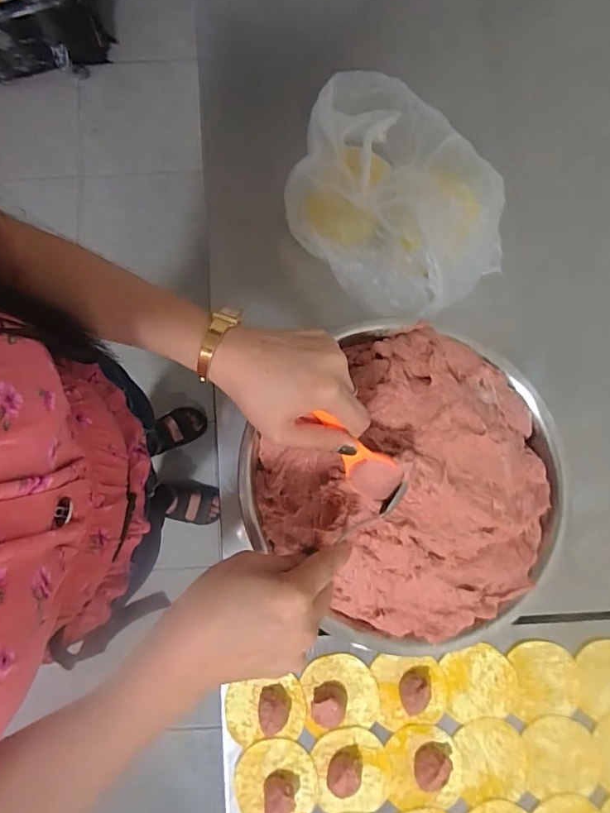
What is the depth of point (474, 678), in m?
0.491
